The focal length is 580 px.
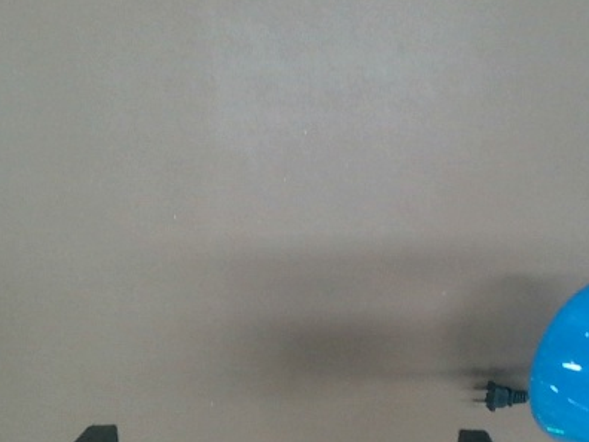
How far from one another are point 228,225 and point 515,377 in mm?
317

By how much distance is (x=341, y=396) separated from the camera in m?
0.566

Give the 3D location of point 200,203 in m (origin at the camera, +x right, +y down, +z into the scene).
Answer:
(-0.089, -0.017, 0.554)

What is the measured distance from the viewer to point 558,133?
1.697ft

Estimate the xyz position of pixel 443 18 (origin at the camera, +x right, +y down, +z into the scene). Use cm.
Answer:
(13.5, -18.3, 51.4)

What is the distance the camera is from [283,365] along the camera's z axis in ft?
1.861

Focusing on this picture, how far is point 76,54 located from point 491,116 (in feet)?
1.270

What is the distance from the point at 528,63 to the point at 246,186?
11.16 inches

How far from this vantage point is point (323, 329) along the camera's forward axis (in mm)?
559

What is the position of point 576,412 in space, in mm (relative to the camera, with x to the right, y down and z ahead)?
(161, 110, 315)

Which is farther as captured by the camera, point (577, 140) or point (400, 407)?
point (400, 407)

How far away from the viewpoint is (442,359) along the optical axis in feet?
1.816

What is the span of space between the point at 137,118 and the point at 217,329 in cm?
21.5

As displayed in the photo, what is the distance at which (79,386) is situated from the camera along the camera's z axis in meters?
0.588

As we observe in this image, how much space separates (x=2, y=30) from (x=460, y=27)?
1.379 feet

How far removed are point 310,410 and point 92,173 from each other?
12.28 inches

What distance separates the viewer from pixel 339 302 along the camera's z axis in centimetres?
55.5

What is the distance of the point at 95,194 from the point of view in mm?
561

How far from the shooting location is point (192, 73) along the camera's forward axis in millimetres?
539

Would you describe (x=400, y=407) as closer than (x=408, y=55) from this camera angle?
No
